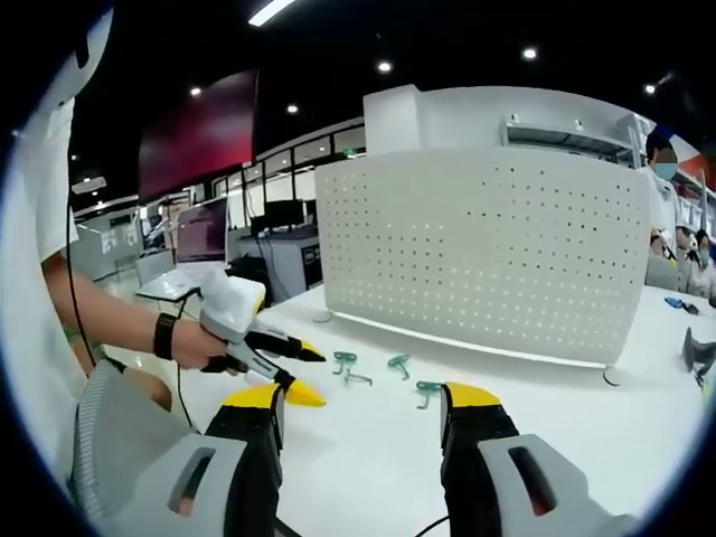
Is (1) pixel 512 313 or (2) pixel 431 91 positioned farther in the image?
(2) pixel 431 91

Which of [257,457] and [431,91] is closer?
[257,457]

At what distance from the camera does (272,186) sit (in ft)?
15.704

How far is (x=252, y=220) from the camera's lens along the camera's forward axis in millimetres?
2705

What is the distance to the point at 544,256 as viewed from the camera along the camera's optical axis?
0.302 meters

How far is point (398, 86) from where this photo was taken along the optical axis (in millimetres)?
2210

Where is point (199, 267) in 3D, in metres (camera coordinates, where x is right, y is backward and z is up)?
(-0.595, -0.723, 0.032)

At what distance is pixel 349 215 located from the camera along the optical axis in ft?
1.631

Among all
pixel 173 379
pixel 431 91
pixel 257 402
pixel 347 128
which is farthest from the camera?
pixel 347 128

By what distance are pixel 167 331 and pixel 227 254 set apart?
1.806 feet

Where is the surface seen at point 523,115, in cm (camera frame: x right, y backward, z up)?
(181.6, -171.9, 181.3)

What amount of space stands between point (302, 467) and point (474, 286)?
0.387m

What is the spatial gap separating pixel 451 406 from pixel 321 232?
0.517 meters

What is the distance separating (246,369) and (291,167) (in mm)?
4965

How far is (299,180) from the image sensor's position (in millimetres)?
4355

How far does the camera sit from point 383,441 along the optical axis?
0.802 ft

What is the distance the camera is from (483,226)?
1.150 feet

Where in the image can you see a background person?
(668, 200)
